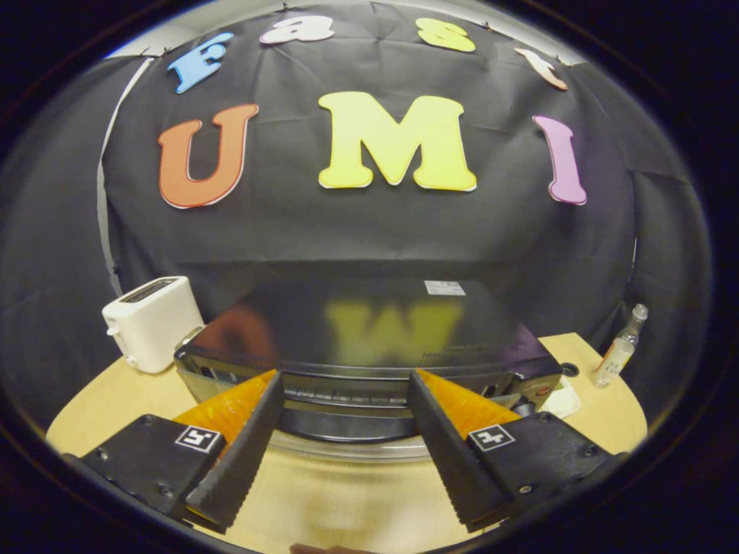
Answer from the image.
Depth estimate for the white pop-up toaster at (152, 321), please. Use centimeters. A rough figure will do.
32
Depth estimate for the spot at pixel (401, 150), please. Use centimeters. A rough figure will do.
47
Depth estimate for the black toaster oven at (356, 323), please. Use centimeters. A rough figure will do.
23
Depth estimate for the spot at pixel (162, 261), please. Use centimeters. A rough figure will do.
51
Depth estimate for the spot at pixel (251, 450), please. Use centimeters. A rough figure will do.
7
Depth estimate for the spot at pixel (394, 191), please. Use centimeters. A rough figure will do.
49
